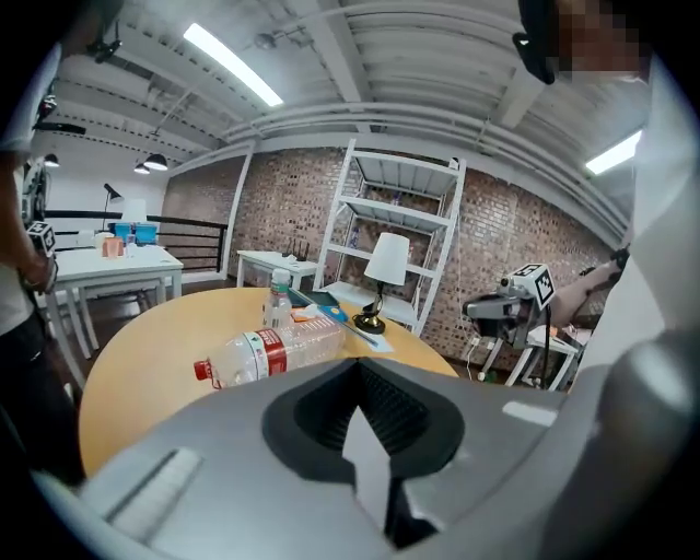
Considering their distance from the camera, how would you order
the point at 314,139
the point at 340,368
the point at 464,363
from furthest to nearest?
the point at 314,139
the point at 464,363
the point at 340,368

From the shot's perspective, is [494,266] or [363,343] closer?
[363,343]

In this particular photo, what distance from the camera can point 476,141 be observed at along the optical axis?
1.286m

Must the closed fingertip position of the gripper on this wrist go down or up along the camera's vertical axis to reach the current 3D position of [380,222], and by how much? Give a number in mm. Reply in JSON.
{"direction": "up", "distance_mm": 674}

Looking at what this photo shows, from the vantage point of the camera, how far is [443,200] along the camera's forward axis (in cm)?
166.1

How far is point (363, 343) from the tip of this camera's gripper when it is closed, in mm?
477

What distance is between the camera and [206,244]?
7.954 feet

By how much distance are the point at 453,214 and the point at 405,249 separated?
2.979 ft

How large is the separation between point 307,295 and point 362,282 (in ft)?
4.506

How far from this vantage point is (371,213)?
5.332ft

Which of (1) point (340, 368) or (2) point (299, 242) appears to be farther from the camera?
(2) point (299, 242)

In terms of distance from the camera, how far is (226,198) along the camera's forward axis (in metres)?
2.451

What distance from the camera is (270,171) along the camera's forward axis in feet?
7.440

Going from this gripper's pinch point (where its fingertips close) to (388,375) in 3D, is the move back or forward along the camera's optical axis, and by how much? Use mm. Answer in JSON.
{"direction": "back", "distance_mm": 30}

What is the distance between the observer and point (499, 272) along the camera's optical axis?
152.2 cm

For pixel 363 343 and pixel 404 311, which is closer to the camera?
pixel 363 343

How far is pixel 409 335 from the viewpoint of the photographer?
69.7 cm

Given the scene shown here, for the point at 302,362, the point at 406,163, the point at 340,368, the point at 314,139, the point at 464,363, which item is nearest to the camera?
the point at 340,368

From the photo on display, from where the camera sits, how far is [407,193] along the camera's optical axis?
181.0 cm

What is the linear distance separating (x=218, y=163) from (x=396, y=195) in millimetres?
3780

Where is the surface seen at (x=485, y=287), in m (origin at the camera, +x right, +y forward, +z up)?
(1.480, 1.588, -0.123)

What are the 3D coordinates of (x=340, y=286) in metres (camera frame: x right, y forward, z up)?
(-0.150, 1.804, -0.106)

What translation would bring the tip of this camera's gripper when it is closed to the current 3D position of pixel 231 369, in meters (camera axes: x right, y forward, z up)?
(-0.227, 0.121, -0.112)

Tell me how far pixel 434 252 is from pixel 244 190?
315.1 centimetres

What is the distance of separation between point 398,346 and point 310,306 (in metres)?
0.357

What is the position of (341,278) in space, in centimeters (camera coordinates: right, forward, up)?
(-15.8, 207.4, -2.5)

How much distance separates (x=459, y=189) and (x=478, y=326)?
133.4cm
